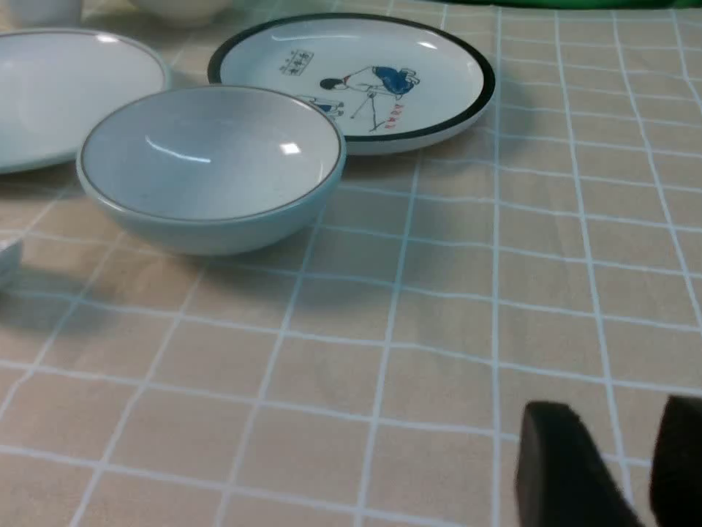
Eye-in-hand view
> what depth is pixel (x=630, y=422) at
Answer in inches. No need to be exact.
I'd estimate 11 inches.
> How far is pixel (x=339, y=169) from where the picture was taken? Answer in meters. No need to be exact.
Approximately 0.33 meters.
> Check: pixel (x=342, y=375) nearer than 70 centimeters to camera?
Yes.
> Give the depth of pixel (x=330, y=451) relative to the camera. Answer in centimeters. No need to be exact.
Somewhere near 26 centimeters.
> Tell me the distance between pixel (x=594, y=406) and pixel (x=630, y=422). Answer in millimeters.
It comes to 15 millimeters.
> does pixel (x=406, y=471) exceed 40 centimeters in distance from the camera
No.
